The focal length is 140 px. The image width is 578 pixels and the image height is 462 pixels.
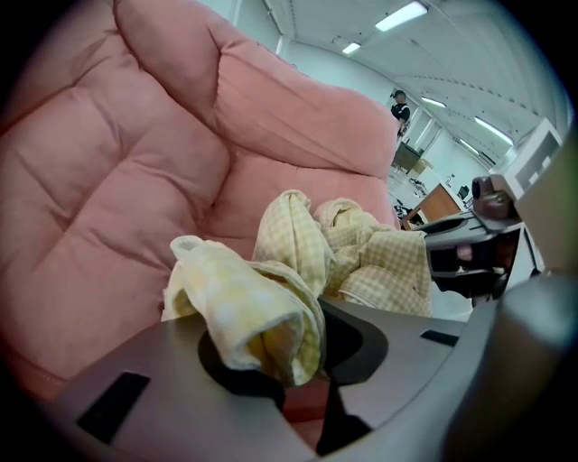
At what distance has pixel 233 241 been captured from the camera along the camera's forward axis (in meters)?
0.199

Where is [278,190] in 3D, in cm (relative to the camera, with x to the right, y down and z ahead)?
(-1.7, -6.8, 23.3)

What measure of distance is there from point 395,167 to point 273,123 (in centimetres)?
474.2

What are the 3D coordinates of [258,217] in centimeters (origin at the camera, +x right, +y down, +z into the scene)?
(-4.7, -1.9, 21.2)

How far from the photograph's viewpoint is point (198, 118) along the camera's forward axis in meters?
0.169

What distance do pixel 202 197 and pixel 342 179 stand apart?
26.2 centimetres

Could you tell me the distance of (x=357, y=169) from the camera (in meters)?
0.264

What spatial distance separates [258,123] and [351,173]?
0.702 ft

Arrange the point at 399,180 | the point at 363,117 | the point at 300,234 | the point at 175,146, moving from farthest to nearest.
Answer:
the point at 399,180 → the point at 363,117 → the point at 175,146 → the point at 300,234

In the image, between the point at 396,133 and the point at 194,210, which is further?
the point at 396,133

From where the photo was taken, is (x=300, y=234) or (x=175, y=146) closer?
(x=300, y=234)

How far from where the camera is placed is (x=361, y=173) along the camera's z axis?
0.906ft

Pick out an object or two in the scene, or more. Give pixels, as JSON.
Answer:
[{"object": "cloth", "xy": [263, 310]}]

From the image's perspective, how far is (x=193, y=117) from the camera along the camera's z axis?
0.528ft

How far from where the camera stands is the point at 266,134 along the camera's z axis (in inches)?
8.35

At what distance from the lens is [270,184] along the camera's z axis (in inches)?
9.16

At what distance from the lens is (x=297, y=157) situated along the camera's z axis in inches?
9.72

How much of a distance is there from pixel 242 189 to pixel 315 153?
6.04 inches
